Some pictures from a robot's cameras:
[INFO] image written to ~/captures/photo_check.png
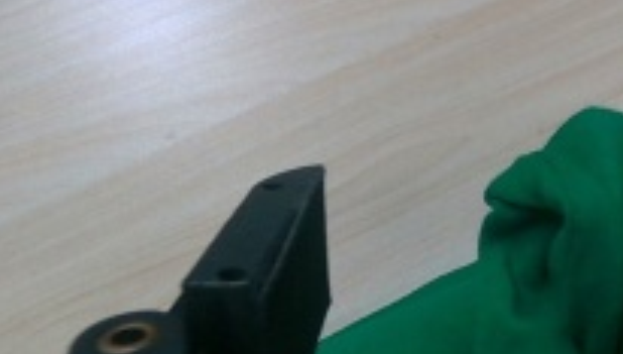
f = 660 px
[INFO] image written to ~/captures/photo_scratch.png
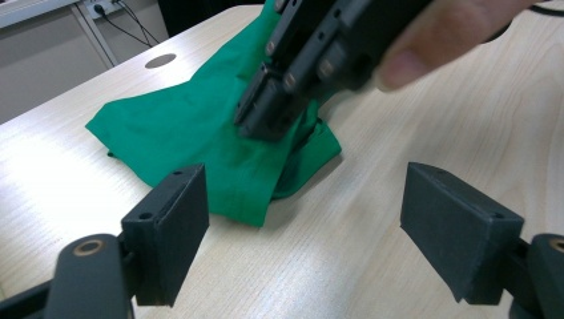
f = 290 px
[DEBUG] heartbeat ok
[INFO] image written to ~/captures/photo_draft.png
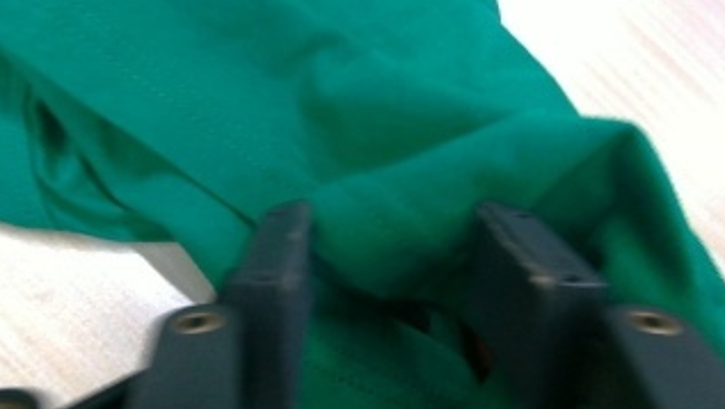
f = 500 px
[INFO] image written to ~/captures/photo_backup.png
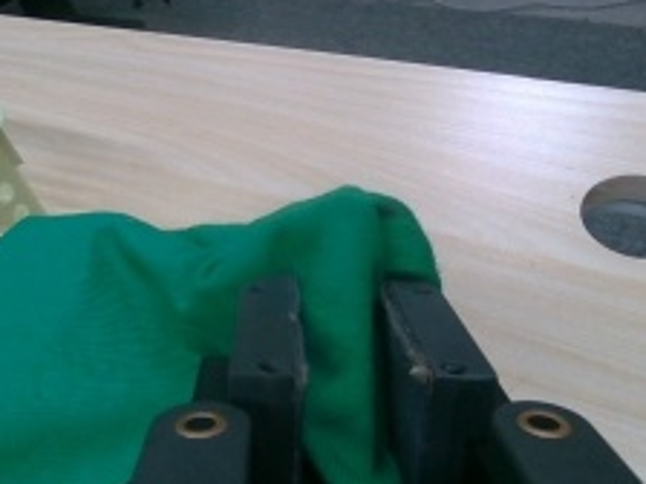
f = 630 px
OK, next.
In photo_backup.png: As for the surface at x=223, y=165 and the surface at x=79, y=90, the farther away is the surface at x=79, y=90.
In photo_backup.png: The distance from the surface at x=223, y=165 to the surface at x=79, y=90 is 141 mm.
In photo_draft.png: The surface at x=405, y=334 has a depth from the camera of 149 mm.
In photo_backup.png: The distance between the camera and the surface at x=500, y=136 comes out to 343 mm.
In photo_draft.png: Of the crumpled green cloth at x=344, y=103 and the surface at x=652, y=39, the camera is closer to the crumpled green cloth at x=344, y=103.
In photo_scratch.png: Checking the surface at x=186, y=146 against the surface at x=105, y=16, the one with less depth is the surface at x=186, y=146.
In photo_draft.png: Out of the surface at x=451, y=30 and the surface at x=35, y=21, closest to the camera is the surface at x=35, y=21.
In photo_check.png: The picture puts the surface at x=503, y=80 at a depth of 231 mm.
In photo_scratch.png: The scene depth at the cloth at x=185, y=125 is 256 mm.
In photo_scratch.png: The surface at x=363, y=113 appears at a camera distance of 239 mm.
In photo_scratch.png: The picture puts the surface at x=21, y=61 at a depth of 1220 mm.
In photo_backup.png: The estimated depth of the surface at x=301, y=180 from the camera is 343 mm.
